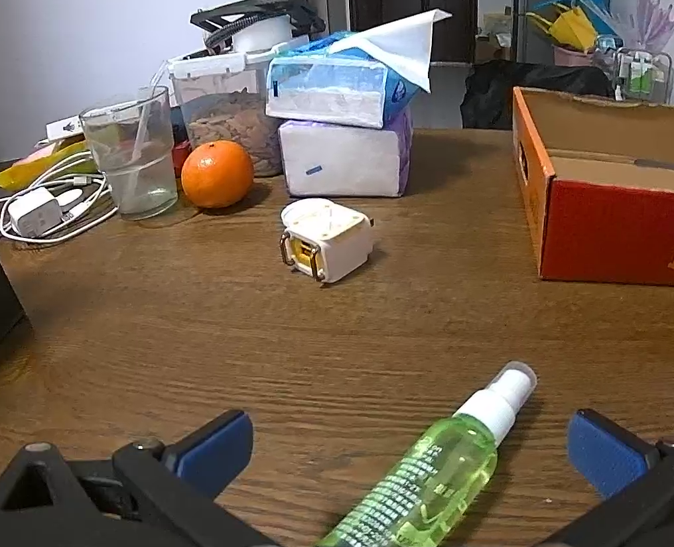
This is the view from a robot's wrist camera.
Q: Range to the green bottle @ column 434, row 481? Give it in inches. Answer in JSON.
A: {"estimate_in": 6.4}
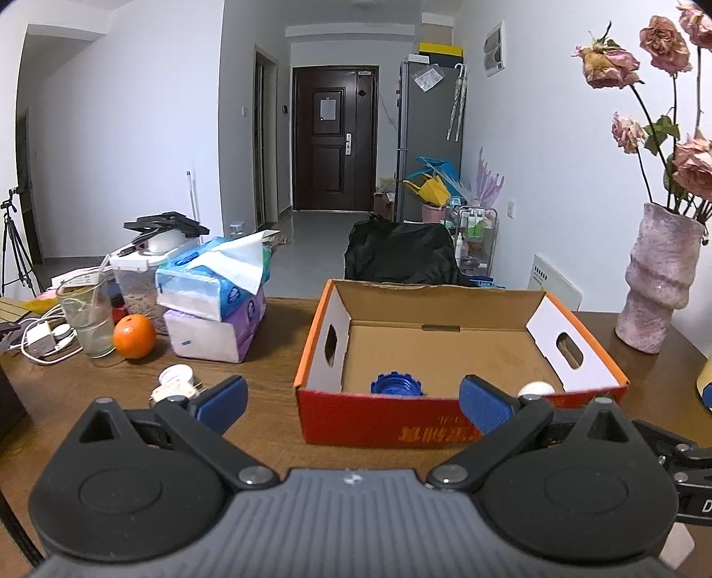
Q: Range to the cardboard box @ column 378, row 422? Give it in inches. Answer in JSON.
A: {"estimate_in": 10.5}
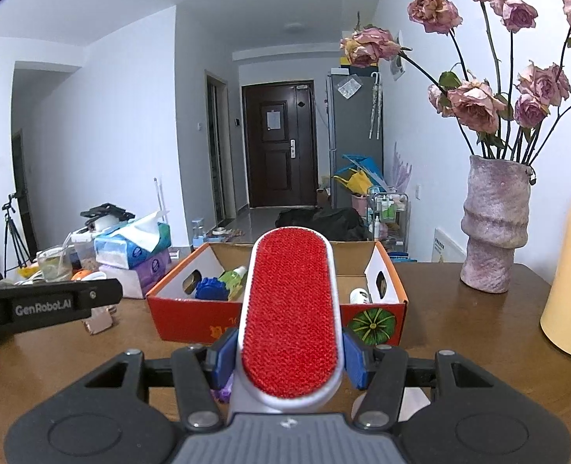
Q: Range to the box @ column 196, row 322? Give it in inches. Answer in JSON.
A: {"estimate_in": 13.6}
